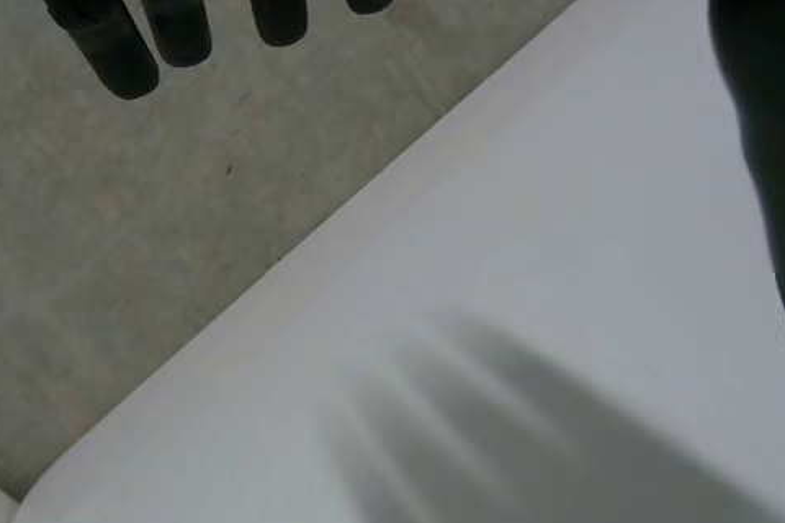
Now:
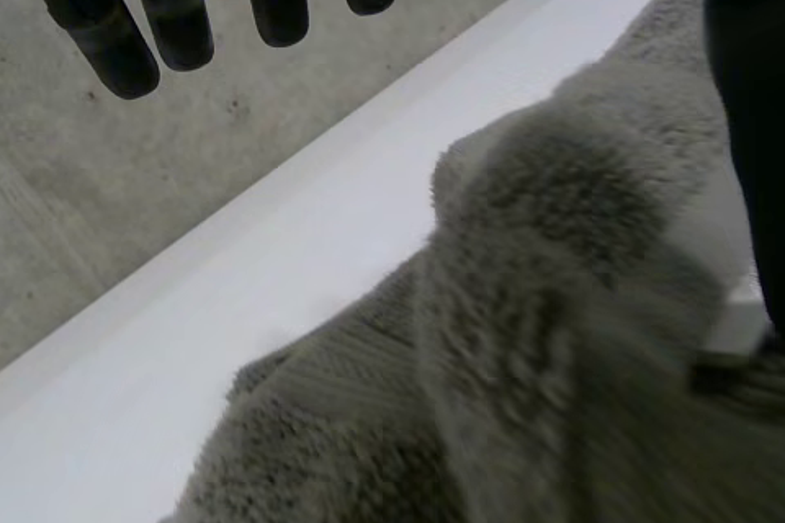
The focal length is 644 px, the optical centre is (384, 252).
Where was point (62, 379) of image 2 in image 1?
[478, 155]
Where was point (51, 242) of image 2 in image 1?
[405, 67]
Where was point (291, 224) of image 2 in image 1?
[677, 7]
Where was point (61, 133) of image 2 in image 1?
out of view
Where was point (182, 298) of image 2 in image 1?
[576, 81]
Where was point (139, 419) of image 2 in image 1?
[629, 137]
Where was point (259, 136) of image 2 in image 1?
out of view
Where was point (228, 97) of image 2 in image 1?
out of view
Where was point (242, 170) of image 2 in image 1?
out of view
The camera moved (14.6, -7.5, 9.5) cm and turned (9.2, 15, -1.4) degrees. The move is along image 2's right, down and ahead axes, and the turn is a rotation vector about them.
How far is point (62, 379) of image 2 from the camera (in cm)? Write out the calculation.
Same point in image 1: (478, 155)
Lens distortion: small
Without the rotation = (478, 155) rotated by (-9.2, -15, 1.4) degrees = (309, 260)
Parallax in x = 309 - 62 = 247 px
Pixels from centre = 309 - 384 = -75 px
Depth = (focal length * move right - pixels from centre * move ahead) / parallax = (644 * 14.6 - (-75) * 9.5) / 247 = (9402.4 - (-712.5)) / 247 = 10114.9 / 247 = 41.0 cm
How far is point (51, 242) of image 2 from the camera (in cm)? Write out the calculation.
Same point in image 1: (405, 67)
Lens distortion: small
Without the rotation = (405, 67) rotated by (-9.2, -15, 1.4) degrees = (239, 171)
Parallax in x = 239 - 51 = 188 px
Pixels from centre = 239 - 384 = -145 px
Depth = (focal length * move right - pixels from centre * move ahead) / parallax = (644 * 14.6 - (-145) * 9.5) / 188 = (9402.4 - (-1377.5)) / 188 = 10779.9 / 188 = 57.3 cm
